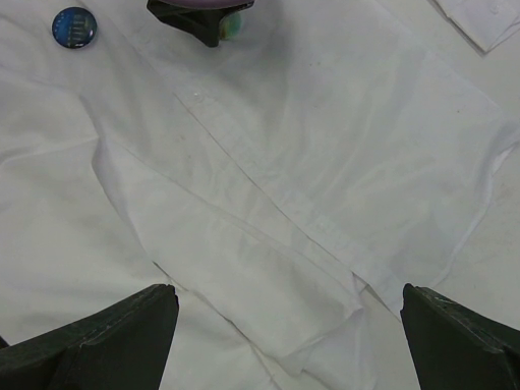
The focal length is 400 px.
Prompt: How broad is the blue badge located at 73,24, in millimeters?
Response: 42 mm.

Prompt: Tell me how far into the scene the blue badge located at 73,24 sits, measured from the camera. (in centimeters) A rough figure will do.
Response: 39 cm.

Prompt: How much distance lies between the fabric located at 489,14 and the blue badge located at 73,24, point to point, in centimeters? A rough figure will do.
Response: 45 cm.

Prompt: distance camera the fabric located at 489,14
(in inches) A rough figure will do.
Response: 18 in.

